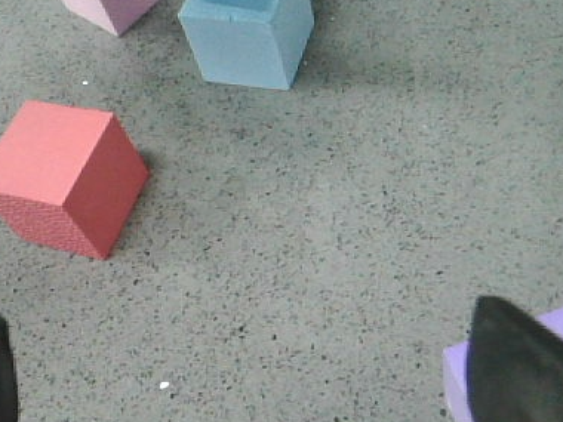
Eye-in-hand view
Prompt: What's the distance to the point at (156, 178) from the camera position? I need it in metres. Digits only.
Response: 0.439

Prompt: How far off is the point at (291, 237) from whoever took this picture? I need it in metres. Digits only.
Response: 0.400

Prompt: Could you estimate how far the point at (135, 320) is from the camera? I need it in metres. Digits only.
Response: 0.391

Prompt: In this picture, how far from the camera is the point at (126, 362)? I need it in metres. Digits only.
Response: 0.379

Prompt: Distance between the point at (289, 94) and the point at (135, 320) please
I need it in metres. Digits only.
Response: 0.169

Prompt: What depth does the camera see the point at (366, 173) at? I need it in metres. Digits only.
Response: 0.413

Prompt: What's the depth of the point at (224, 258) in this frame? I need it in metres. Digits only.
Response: 0.400

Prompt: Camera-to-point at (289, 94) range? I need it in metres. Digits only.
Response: 0.455

